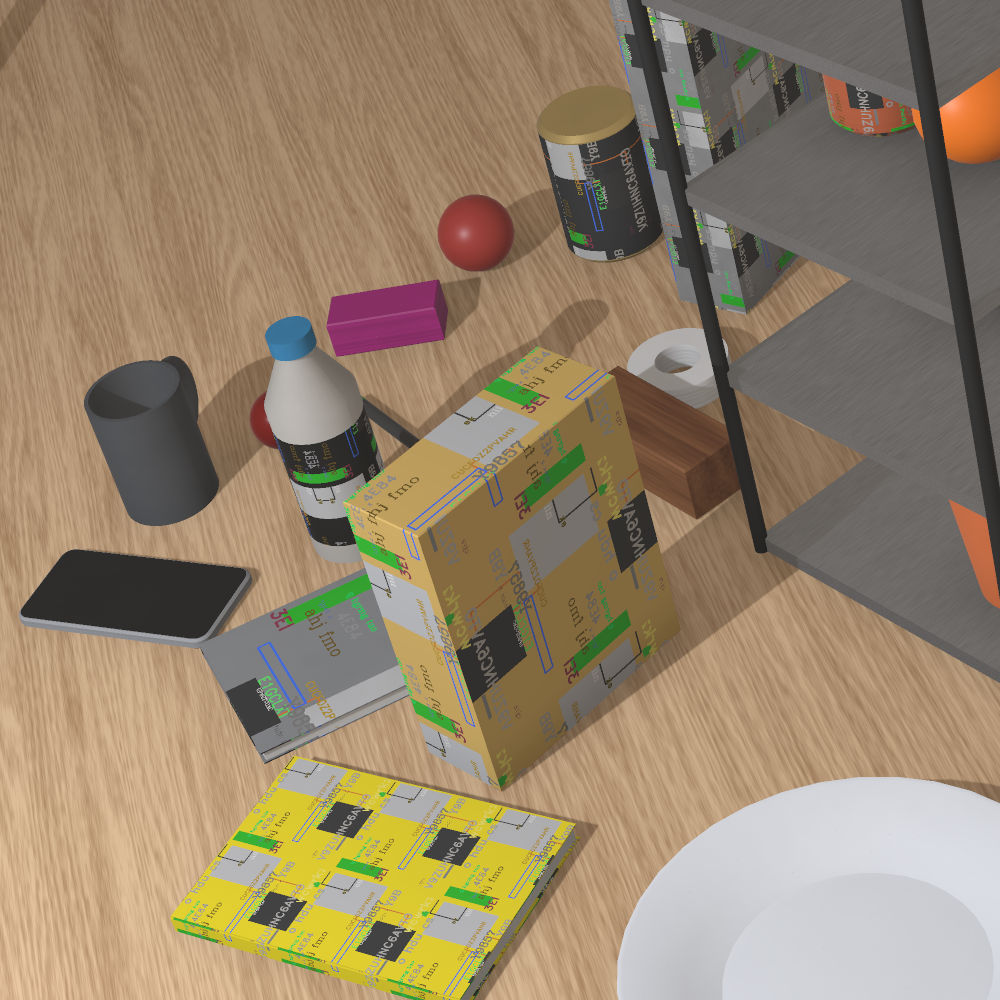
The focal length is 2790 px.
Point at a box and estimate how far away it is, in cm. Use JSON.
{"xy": [516, 565], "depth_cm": 157.6}
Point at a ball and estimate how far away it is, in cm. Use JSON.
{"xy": [475, 233], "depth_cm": 202.7}
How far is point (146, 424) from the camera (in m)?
1.861
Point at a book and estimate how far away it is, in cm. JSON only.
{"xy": [377, 881], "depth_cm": 158.1}
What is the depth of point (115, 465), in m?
1.890
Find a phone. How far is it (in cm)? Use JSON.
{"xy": [136, 598], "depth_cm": 184.3}
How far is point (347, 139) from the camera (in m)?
2.264
